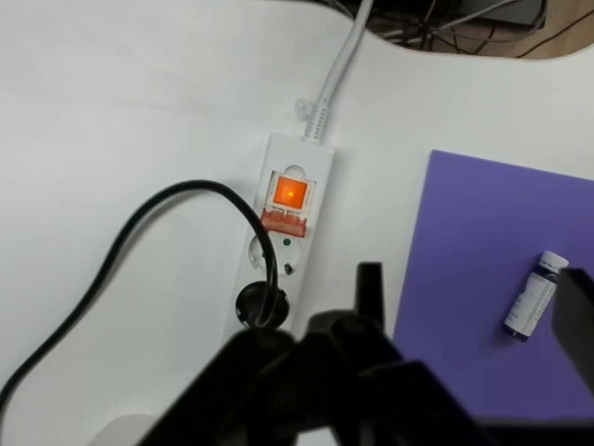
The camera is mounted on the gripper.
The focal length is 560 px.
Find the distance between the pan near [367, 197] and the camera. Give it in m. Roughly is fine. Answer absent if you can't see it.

absent

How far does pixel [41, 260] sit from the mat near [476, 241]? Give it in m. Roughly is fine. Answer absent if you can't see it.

Approximately 0.35 m.

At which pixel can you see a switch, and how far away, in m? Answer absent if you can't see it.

[290, 194], 0.43 m

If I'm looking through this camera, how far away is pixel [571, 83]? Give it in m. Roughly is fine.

Approximately 0.44 m.

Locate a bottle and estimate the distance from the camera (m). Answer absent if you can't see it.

[532, 300], 0.44 m

